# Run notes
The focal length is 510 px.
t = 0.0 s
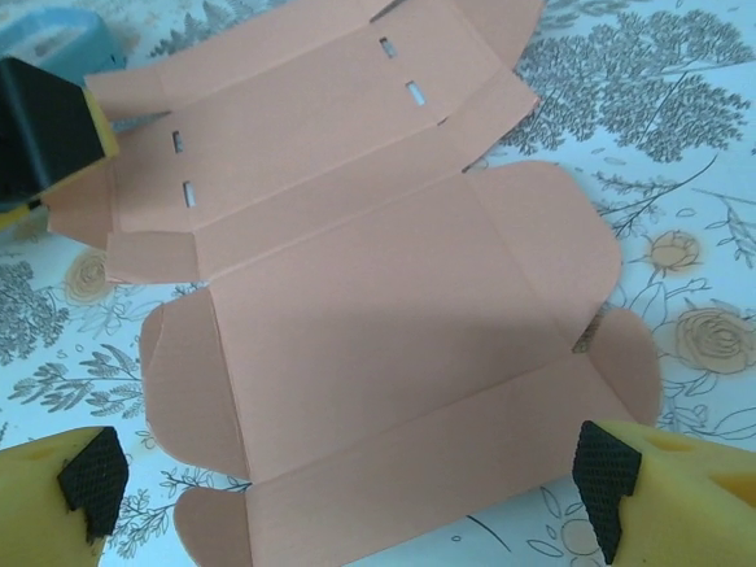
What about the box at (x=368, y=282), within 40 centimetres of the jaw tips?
yep
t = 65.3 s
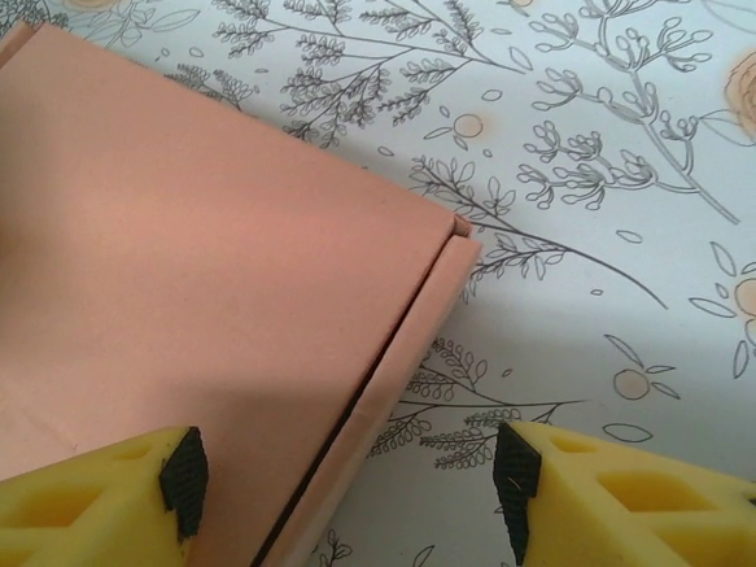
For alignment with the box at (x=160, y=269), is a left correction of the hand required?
yep
